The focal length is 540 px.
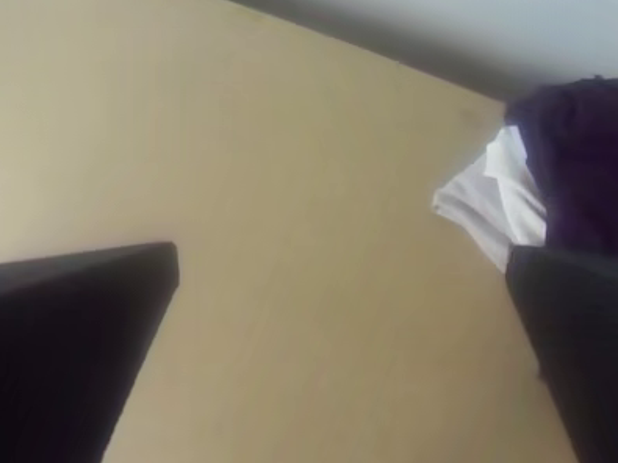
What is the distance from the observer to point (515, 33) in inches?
27.95

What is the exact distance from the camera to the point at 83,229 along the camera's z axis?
50.2 centimetres

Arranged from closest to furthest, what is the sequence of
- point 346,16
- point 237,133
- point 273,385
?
point 273,385 → point 237,133 → point 346,16

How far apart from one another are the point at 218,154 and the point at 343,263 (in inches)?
6.80

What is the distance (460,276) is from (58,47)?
548mm

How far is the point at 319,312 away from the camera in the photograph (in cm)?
47.9

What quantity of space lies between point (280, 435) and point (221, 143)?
30.0cm

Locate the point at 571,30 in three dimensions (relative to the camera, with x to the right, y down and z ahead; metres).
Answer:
(0.373, -0.272, 0.655)

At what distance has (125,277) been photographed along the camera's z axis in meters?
0.090

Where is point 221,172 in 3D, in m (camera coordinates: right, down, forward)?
(-0.089, -0.058, 0.537)

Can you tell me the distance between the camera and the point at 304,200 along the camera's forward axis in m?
0.527

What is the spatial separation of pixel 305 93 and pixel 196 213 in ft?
0.617

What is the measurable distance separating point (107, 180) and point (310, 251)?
0.723 feet

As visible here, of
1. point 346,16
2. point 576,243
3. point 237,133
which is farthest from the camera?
point 346,16

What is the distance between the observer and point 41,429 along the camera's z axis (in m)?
0.067

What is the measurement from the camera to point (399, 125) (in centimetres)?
57.1

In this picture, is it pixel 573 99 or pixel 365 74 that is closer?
pixel 573 99

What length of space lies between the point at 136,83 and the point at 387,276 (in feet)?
1.163

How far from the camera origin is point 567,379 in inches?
3.33

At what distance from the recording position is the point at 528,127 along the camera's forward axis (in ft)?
1.525

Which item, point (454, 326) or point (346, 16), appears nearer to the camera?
point (454, 326)

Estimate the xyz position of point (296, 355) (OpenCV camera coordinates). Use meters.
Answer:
(-0.012, 0.109, 0.461)

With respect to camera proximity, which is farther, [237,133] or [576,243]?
[237,133]
